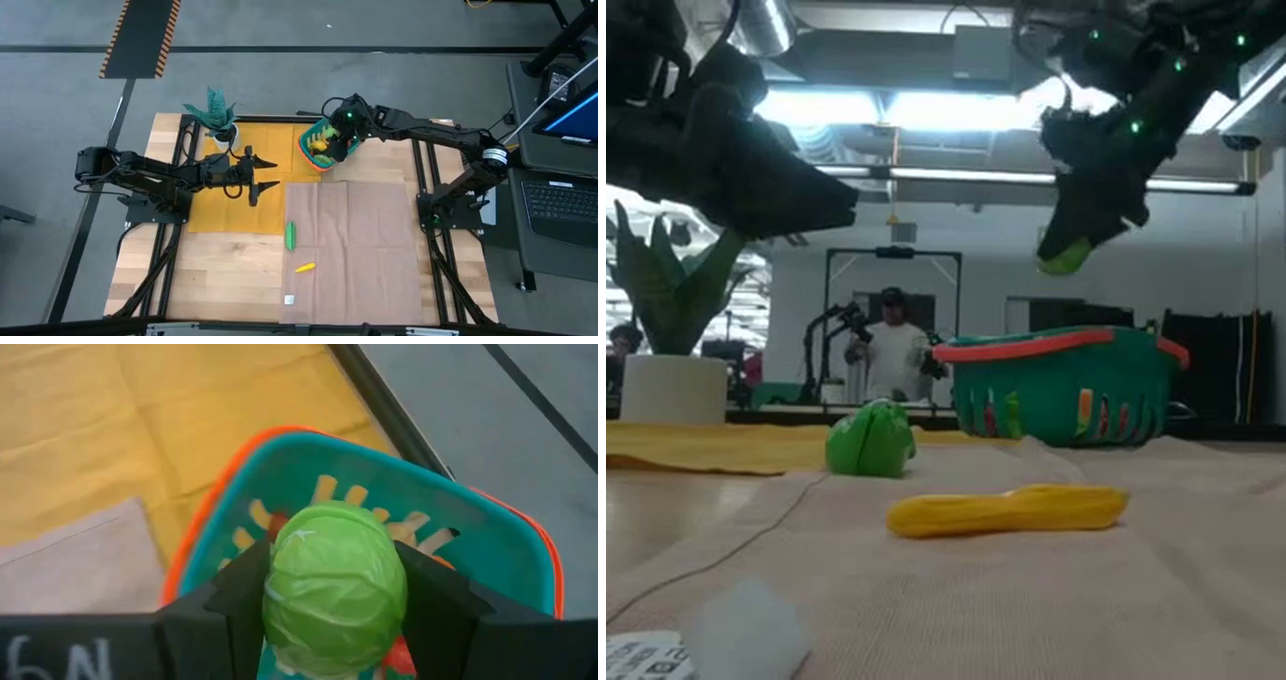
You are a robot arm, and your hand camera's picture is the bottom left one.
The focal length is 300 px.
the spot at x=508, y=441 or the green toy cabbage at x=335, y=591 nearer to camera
the green toy cabbage at x=335, y=591
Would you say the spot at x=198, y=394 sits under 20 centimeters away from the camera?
no
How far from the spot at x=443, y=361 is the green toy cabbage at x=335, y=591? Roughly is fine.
168 centimeters
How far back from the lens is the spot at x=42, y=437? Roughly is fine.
30 centimeters
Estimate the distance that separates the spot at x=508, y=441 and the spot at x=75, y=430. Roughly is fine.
152 centimeters
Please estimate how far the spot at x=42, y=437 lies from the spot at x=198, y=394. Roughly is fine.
16 centimeters
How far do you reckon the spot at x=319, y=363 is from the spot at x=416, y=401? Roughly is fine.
116 centimeters
